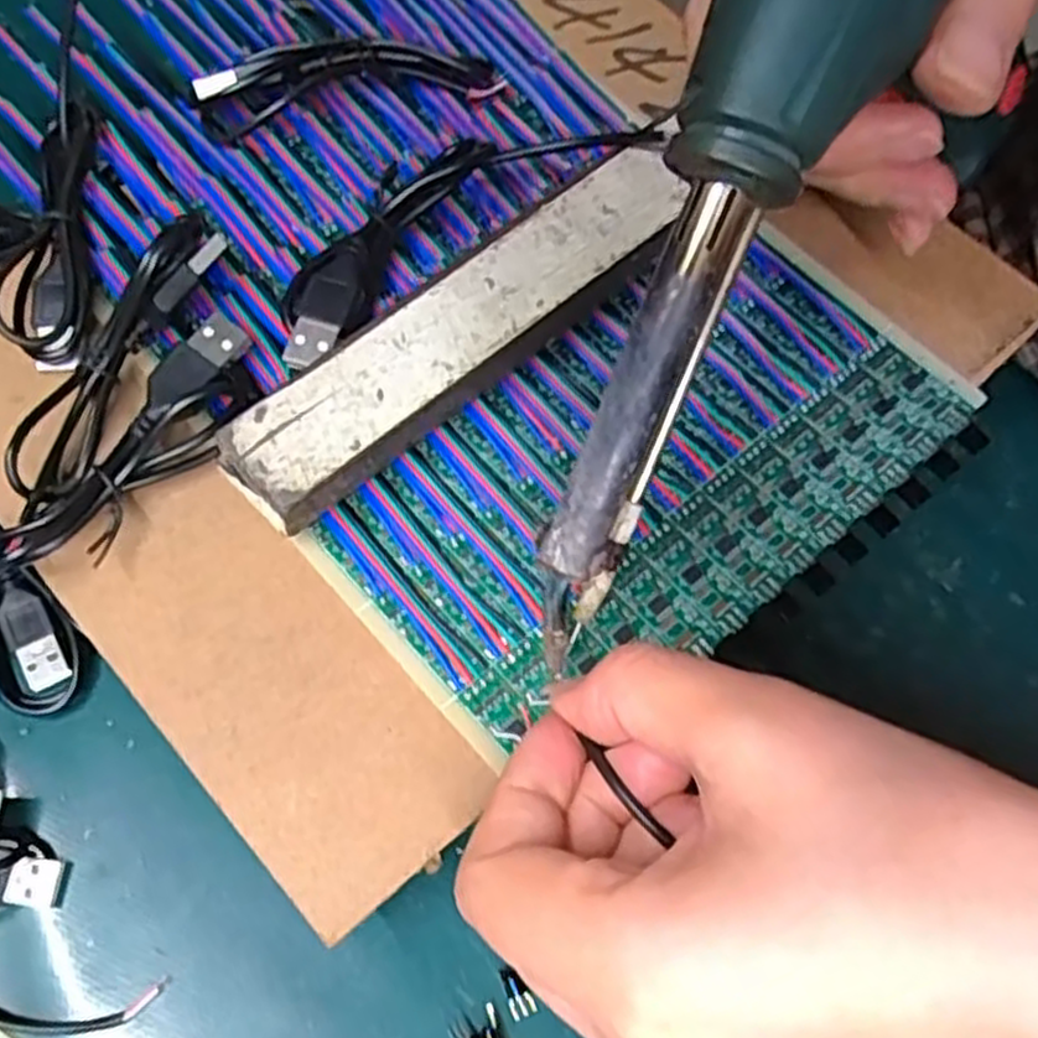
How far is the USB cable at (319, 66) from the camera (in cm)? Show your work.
Edges: (196, 110), (492, 64)
Physical size ~ 8.7 cm
Size in the image = sqrt((492 - 196)**2 + (110 - 64)**2) = 300 px
Focal length ~ 910 px
Distance from the camera = focal length * physical size / size in the image = 910 * 8.7 / 300 = 26.4 cm
